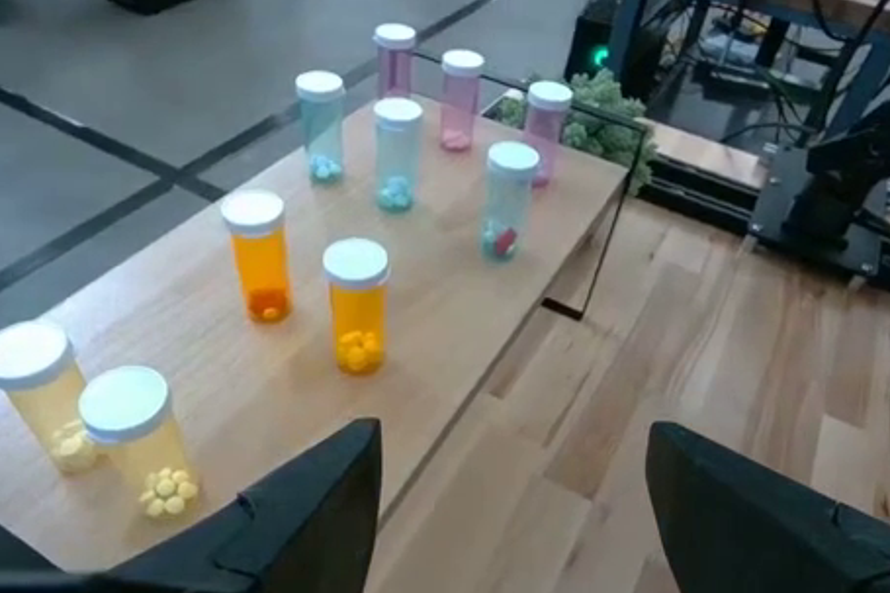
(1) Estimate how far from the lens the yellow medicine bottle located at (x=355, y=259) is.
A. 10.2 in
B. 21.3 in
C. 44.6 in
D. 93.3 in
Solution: A
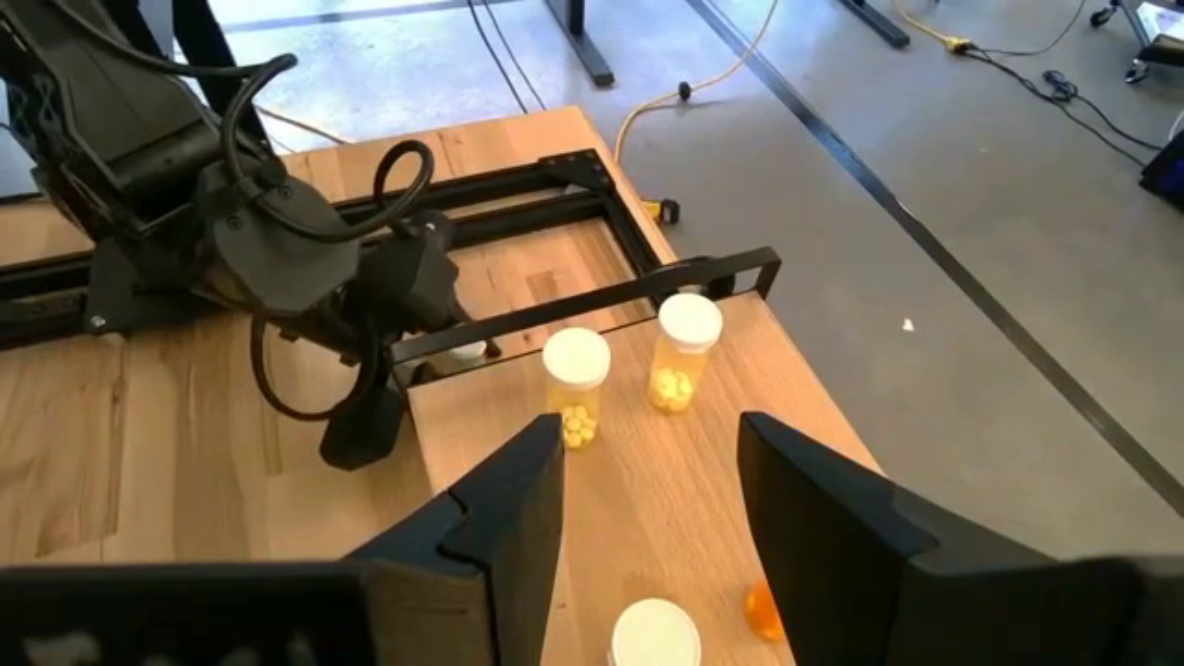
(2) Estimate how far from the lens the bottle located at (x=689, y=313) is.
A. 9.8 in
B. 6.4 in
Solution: A
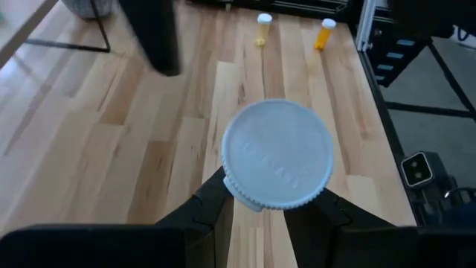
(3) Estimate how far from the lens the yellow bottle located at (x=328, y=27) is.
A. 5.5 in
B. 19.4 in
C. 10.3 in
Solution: B
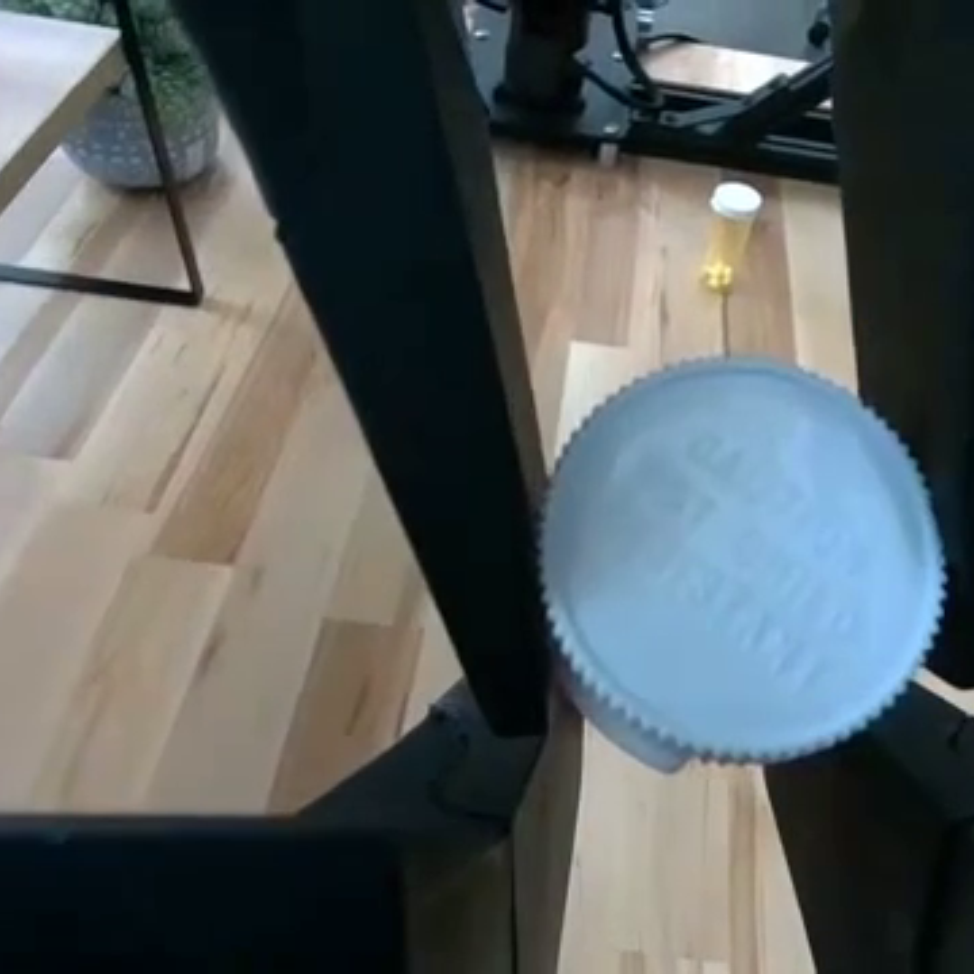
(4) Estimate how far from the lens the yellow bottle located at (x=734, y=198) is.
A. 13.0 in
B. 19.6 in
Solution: B
